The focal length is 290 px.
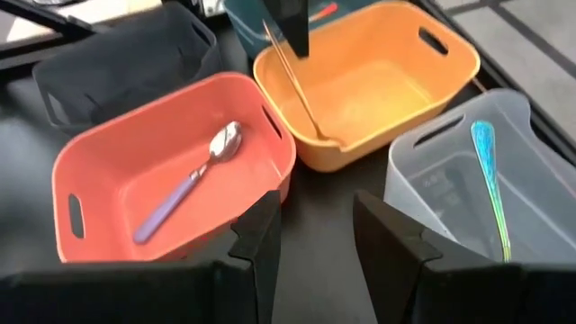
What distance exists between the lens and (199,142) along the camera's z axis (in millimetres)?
353

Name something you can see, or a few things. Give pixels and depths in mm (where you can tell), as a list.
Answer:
- clear bin (432,171)
- gold spoon (297,85): 353 mm
- red bin (226,202): 316 mm
- purple handle (193,181): 324 mm

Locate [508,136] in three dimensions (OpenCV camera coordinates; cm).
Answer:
(20.9, -2.3, 27.2)

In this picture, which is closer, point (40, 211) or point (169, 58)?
point (40, 211)

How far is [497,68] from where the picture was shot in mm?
355

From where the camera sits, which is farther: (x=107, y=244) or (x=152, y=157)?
(x=152, y=157)

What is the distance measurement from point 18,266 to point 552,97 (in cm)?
184.6

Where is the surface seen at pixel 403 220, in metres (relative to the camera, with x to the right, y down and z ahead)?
(0.032, 0.016, 0.079)

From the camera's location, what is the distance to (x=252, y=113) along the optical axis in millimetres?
333

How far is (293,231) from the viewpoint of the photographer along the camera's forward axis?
295 millimetres

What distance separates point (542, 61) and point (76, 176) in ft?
6.366

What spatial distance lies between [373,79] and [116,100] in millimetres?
366

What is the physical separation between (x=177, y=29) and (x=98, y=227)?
0.285m

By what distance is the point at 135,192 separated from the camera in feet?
1.098

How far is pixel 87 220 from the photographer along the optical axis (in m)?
0.265

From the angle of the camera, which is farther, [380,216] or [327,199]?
[327,199]

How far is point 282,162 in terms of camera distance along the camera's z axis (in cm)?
31.2

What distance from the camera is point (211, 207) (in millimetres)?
315
